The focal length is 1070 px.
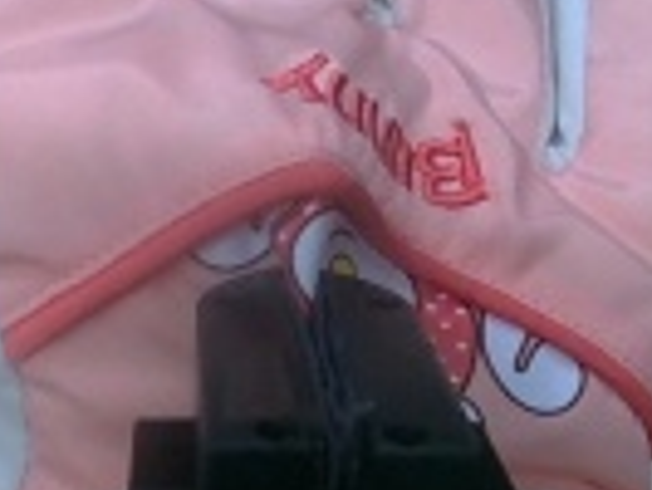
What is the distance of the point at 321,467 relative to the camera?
79 mm

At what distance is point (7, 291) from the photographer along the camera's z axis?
0.115 meters

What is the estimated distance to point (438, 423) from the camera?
0.264ft

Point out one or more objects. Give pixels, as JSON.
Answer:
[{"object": "pink ski glove", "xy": [306, 149]}]

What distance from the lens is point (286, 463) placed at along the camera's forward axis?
78 mm

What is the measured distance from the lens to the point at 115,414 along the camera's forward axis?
0.382 feet

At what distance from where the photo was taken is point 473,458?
0.077 metres
